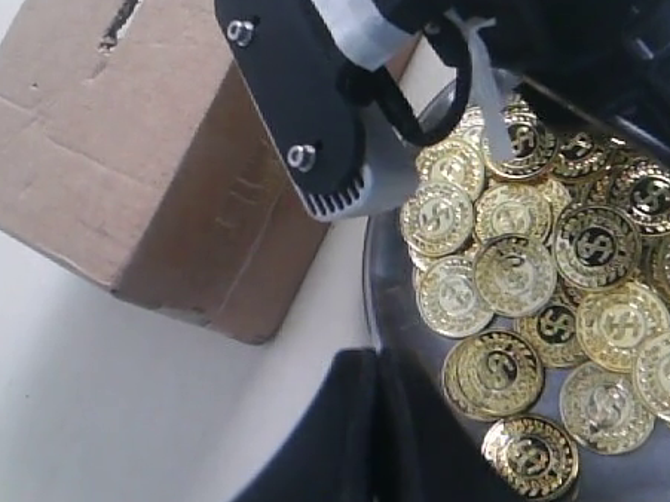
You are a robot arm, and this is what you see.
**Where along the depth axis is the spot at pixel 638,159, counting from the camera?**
287mm

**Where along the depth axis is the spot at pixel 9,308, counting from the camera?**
445mm

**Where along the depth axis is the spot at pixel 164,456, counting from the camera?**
363mm

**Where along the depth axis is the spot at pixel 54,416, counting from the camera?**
404mm

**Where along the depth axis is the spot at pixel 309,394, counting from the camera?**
335mm

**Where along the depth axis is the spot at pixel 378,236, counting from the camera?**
320mm

